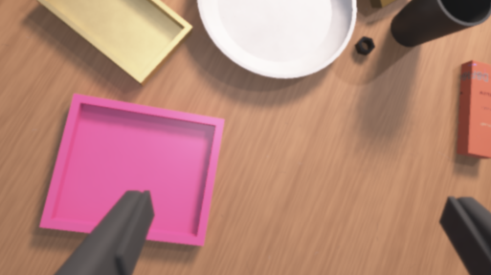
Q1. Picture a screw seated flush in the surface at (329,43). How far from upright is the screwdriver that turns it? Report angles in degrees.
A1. 33

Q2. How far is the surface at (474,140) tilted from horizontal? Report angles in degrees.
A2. 1

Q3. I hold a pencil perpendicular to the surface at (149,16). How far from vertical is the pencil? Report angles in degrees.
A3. 0

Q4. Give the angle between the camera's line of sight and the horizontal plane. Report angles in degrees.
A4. 80

